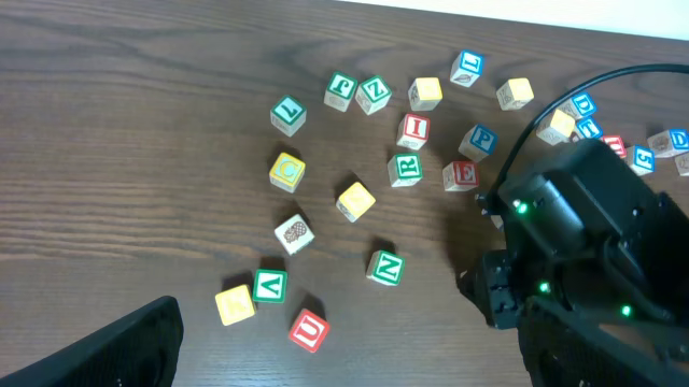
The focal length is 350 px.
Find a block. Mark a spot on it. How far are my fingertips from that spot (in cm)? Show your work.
Where the fingertips would meet: at (343, 317), depth: about 9.5 cm
Block: at (233, 300), depth: about 33.3 cm
Ahead = object depth - fingertip depth = 33.3 - 9.5 = 23.8 cm
Right of the fingertips: about -10.8 cm
Down from the fingertips: about 6.8 cm
Distance = sqrt(ahead^2 + right^2 + down^2) = sqrt(23.8^2 + (-10.8)^2 + 6.8^2) = 27.0 cm
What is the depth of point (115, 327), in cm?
7.4
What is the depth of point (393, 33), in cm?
48.1
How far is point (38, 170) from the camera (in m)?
0.36
